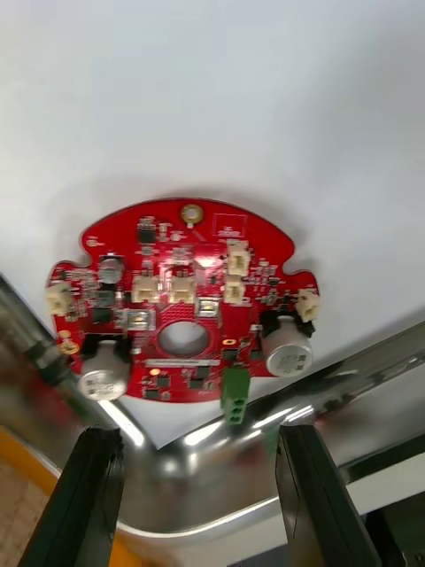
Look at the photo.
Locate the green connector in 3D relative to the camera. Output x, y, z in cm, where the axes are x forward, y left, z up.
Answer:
(13.1, -1.2, -4.2)
